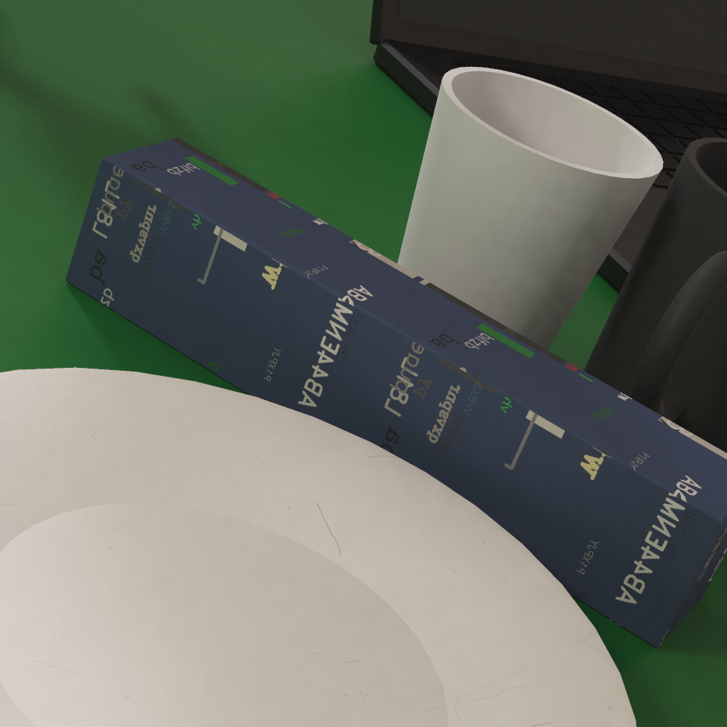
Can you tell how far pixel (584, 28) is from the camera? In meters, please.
Around 0.882 m
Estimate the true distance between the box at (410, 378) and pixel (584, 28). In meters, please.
Around 0.436 m
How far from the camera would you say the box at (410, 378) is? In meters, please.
Around 0.490 m
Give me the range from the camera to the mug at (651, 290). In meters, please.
Around 0.561 m
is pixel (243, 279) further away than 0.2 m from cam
Yes
